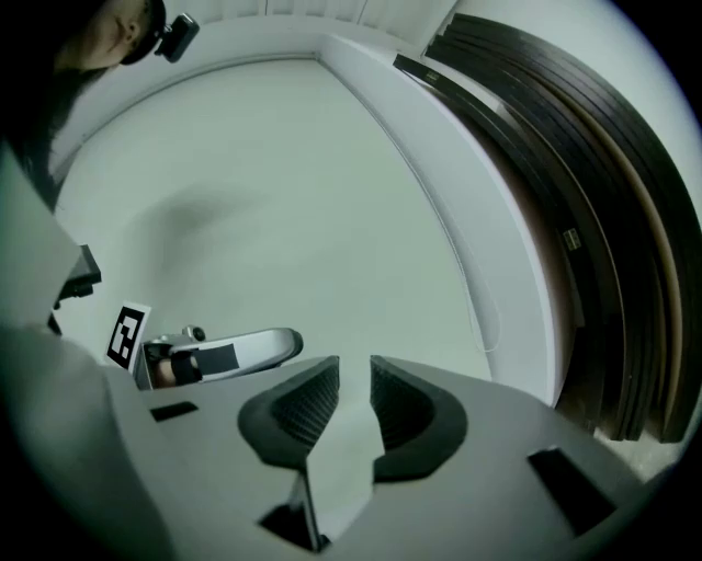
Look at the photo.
Operator: Going by depth from the camera, is the spot at (384, 391) the nearer one relative to the spot at (276, 339)?
Robot: yes
Operator: Checking: how far is the spot at (405, 398) from my camera right now?
Robot: Roughly 6.6 centimeters from the viewpoint.
Operator: Which one is deeper in the image, the spot at (395, 411) or the spot at (268, 352)?
Robot: My answer is the spot at (268, 352).
Operator: how far apart the spot at (405, 398) and the spot at (227, 374)
Robot: Somewhere around 11.7 centimeters.
Operator: Find the distance between the spot at (204, 346) and the camera.
Robot: The camera is 9.4 centimeters from the spot at (204, 346).
Operator: depth from camera for the spot at (227, 374)
Robot: I'd say 9.2 centimeters.
